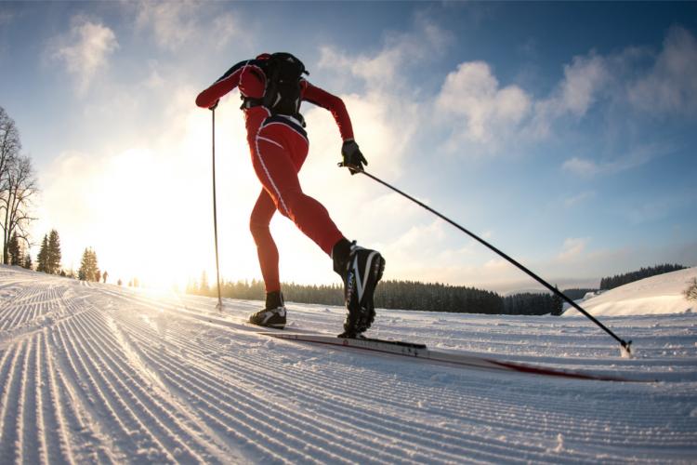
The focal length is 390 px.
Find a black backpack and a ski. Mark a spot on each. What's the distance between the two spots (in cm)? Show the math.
Black backpack: at (282, 84), depth ≈ 211.5 cm
Ski: at (437, 356), depth ≈ 130.6 cm
Offset across the image ≈ 137.3 cm
Depth offset = 211.5 - 130.6 = 80.9 cm
Total distance = √(offset across the image² + depth offset²) = √(137.3² + 80.9²) = 159.4 cm
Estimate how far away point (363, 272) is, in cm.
146.3
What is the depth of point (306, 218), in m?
1.627
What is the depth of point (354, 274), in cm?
146.9
